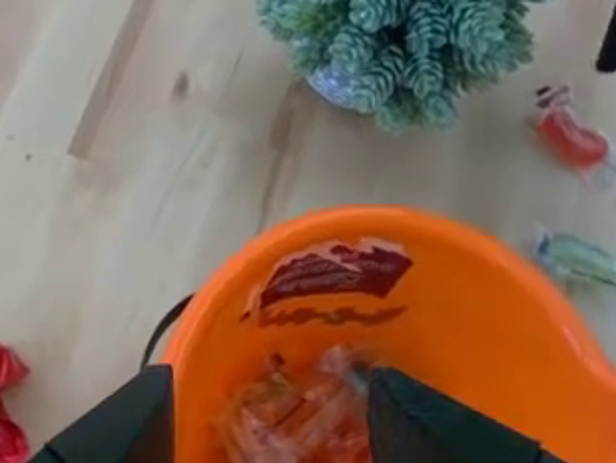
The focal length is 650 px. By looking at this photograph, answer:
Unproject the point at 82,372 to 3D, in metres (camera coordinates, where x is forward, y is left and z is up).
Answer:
(0.318, 0.117, -0.073)

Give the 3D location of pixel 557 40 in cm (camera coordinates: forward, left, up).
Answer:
(48.5, -16.9, 13.0)

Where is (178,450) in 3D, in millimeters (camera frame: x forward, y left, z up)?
(194, 41, -68)

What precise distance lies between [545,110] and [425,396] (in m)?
0.399

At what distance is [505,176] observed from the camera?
1.415 feet

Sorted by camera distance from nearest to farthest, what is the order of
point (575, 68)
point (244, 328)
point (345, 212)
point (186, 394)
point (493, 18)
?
point (186, 394) < point (345, 212) < point (244, 328) < point (493, 18) < point (575, 68)

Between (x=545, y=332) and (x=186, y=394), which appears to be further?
(x=545, y=332)

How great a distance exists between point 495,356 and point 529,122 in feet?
0.737

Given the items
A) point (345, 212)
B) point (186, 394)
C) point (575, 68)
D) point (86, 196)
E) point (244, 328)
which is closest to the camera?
point (186, 394)

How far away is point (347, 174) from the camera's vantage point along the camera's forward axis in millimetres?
402

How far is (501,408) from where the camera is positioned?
0.281 m

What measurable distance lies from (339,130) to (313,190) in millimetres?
46

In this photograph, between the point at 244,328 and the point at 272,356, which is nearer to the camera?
the point at 244,328

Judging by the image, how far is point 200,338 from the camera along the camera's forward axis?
21.0cm

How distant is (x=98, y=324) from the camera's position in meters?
0.329

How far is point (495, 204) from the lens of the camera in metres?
0.422

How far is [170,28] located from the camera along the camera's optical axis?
0.408 m

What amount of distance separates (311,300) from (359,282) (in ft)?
0.077

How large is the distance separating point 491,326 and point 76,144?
0.798 ft

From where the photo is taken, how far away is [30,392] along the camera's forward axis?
307 millimetres

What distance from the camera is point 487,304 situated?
26.4 centimetres

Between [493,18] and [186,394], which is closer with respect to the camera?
[186,394]

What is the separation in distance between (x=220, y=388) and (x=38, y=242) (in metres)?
0.141
